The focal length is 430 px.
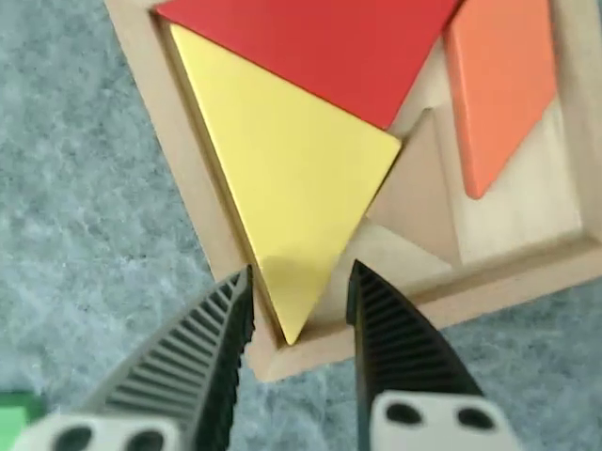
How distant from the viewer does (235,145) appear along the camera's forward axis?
11.5 centimetres

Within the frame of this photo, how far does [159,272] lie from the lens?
0.135 meters

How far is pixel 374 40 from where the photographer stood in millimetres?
110

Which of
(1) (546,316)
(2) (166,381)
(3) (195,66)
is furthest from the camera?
(1) (546,316)

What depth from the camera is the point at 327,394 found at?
0.146 metres

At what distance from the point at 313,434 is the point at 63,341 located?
0.298 ft

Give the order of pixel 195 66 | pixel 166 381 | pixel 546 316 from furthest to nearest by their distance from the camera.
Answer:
pixel 546 316 → pixel 195 66 → pixel 166 381

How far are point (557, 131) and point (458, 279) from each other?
0.169 feet

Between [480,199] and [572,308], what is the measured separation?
48 millimetres

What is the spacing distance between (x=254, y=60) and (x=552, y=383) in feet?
0.461

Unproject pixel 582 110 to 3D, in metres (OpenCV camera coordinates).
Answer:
(0.080, -0.030, 0.117)

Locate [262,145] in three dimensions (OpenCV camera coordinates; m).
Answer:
(-0.008, -0.020, 0.115)

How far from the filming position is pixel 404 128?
0.402 ft

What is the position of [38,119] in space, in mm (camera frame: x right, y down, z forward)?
(-73, -29, 124)

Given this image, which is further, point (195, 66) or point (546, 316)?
point (546, 316)

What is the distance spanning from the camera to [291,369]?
135mm

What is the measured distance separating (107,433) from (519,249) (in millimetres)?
120

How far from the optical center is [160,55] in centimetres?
11.1

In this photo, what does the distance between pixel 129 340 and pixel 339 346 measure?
0.069 meters

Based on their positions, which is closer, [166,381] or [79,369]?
[166,381]

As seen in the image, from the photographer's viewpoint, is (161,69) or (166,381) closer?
(166,381)

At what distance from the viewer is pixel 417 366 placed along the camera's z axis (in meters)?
0.085

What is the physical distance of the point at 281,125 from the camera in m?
0.114
